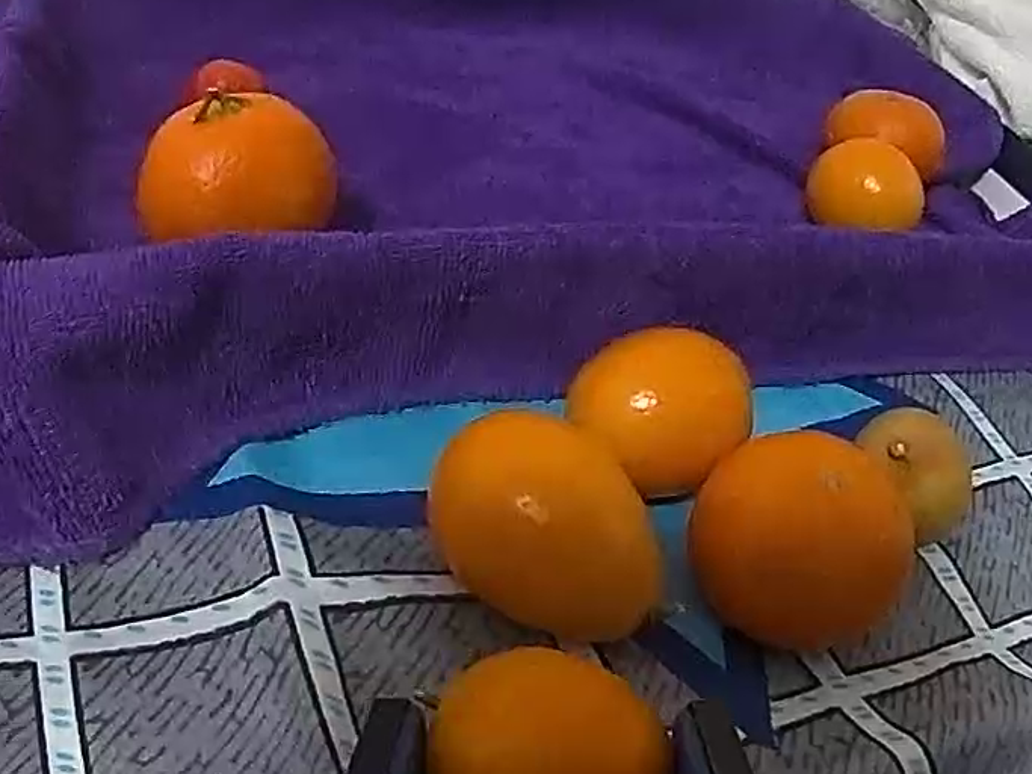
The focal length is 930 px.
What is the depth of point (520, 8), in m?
0.312
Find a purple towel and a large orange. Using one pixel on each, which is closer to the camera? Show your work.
Purple towel: pixel (574, 147), depth ≈ 25.9 cm
Large orange: pixel (532, 514), depth ≈ 13.6 cm
Depths: 13.6 < 25.9
Closer to the camera: large orange
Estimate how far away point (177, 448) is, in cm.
14.8
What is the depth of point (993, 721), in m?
0.152
